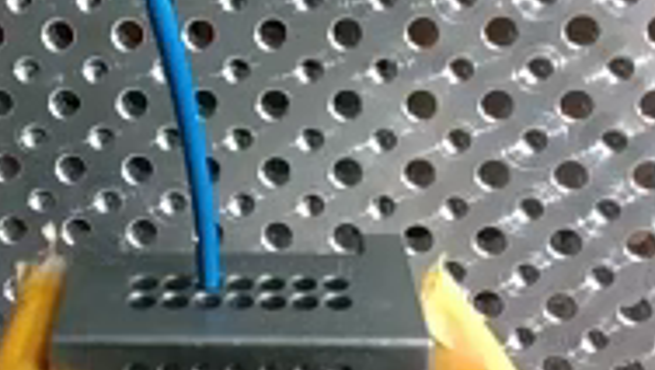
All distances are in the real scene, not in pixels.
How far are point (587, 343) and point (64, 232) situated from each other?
15.6 cm

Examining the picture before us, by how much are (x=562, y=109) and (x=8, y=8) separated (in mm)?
154

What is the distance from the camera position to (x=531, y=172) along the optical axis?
0.965 ft

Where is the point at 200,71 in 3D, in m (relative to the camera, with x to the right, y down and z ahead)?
(-0.035, -0.031, 0.288)

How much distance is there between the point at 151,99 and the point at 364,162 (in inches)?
2.45

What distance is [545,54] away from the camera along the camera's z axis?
0.925 feet

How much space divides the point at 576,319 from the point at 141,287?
21.3cm

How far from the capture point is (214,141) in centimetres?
29.6

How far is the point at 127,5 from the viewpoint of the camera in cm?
28.2

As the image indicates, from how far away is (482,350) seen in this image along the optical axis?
12.1 centimetres

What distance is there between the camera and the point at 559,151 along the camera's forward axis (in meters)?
0.29

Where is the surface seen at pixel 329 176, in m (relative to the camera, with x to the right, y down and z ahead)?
(0.000, -0.002, 0.298)

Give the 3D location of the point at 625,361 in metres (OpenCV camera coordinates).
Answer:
(0.085, 0.050, 0.314)

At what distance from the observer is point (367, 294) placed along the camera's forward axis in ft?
0.39

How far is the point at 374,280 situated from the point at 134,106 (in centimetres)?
19.2

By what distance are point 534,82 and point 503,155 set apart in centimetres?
2.2

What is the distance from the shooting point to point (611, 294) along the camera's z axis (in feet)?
1.00

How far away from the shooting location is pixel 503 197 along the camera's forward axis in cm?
29.7
